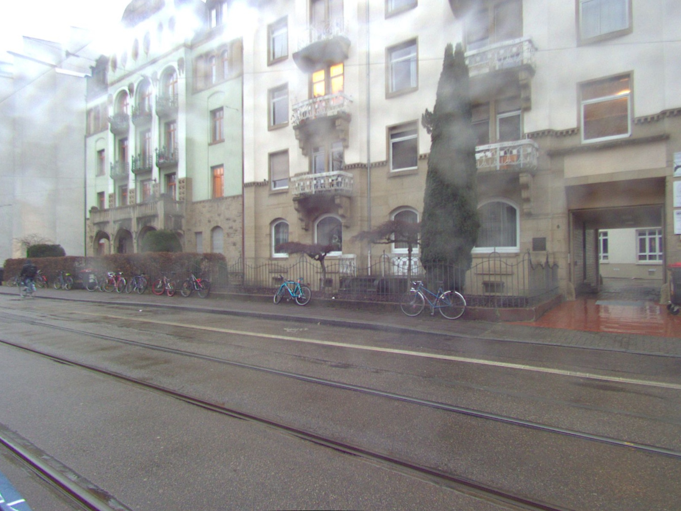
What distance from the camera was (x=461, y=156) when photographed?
38.5ft

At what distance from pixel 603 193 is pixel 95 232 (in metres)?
31.2

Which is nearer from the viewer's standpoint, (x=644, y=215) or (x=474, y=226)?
(x=474, y=226)

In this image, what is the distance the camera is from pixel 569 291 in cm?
1495

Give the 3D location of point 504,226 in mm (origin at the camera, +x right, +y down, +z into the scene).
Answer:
(6228, -1070, 16572)

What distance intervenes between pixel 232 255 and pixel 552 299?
1733 centimetres

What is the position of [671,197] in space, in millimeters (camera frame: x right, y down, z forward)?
(9955, -1707, 13363)

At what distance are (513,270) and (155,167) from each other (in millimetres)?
23781

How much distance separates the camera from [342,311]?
1255cm

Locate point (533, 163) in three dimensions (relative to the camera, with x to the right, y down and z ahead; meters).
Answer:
(6.67, -3.08, 15.06)

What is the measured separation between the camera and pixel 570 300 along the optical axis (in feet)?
48.8

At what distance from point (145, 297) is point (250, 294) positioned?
18.4ft

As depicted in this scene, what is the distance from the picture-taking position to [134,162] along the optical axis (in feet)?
97.3

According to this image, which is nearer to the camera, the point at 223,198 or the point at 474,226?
the point at 474,226

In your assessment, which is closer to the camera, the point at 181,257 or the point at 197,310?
the point at 197,310

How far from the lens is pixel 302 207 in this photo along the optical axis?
20763mm

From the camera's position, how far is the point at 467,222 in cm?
1155

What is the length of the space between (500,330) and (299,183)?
12.9 metres

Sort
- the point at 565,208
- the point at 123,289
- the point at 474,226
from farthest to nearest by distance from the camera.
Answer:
1. the point at 123,289
2. the point at 565,208
3. the point at 474,226

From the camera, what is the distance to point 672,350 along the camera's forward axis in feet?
24.8

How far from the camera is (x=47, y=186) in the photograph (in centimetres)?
4494

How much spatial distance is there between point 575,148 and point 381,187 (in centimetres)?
762

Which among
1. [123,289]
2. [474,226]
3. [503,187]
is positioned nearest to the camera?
[474,226]
